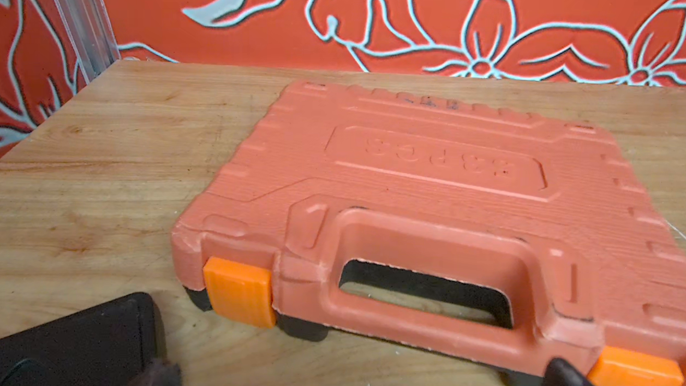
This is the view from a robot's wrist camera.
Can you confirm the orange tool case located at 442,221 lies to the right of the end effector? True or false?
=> true
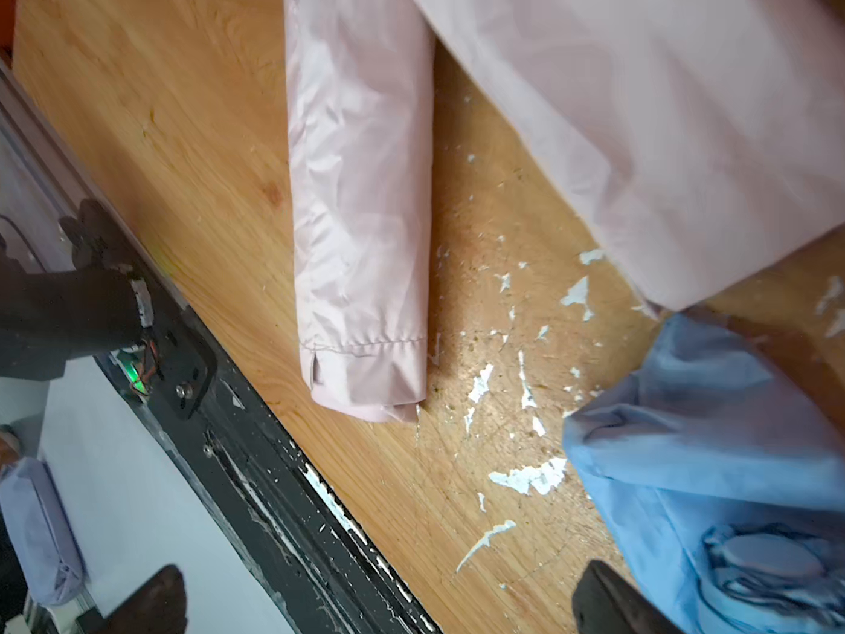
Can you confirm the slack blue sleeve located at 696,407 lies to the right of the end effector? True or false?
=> true
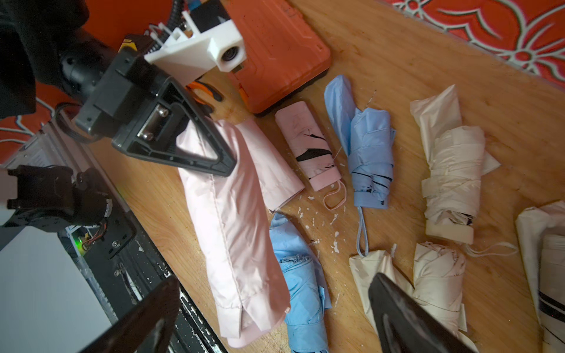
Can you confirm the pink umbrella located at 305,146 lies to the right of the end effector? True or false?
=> true
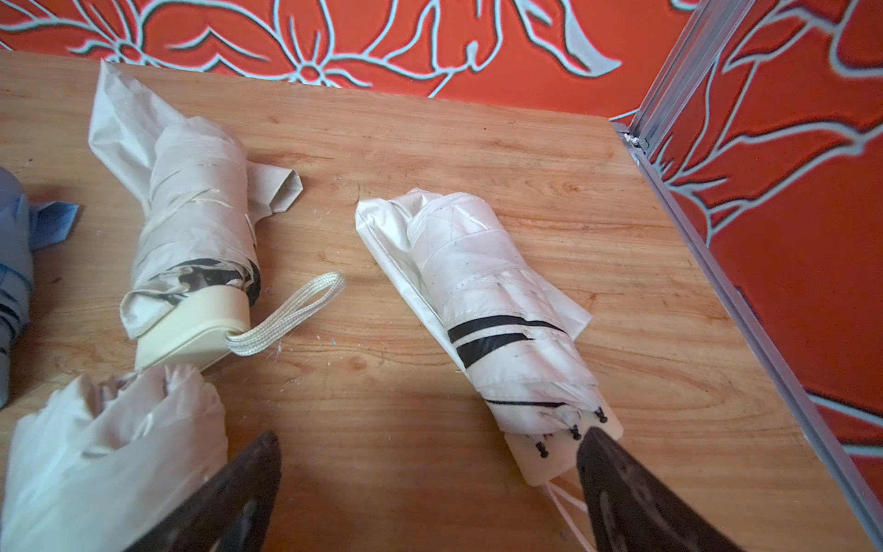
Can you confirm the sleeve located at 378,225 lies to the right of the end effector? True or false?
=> false
